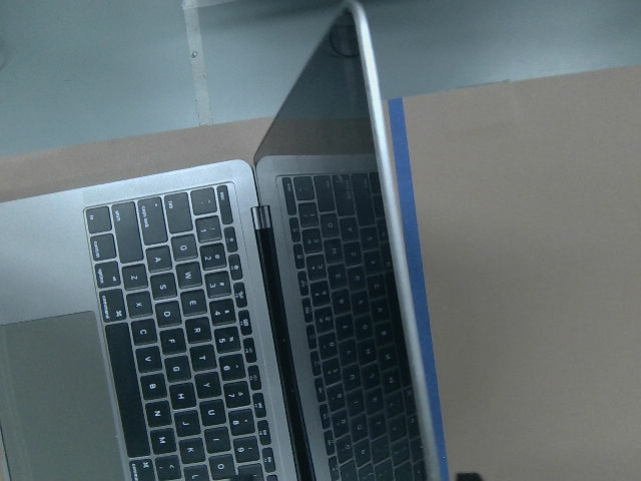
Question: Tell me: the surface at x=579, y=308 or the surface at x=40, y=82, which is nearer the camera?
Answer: the surface at x=579, y=308

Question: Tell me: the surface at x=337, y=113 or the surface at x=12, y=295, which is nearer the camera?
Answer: the surface at x=337, y=113

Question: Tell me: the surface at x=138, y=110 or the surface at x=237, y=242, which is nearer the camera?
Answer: the surface at x=237, y=242

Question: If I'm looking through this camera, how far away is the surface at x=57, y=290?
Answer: about 319mm

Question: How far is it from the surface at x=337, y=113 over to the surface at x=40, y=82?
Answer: about 1298mm

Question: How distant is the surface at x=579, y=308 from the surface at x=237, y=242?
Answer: about 233mm

